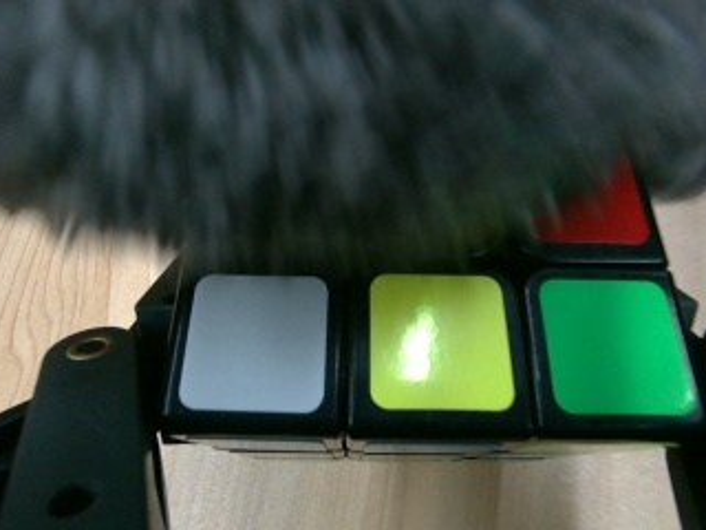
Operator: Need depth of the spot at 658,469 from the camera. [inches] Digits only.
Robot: 5
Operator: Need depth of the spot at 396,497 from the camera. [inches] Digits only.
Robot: 5
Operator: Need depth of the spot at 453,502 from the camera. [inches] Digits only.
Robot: 5
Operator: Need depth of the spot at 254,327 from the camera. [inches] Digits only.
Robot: 3
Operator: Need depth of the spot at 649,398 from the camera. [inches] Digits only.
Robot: 2
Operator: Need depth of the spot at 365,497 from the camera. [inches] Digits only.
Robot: 5
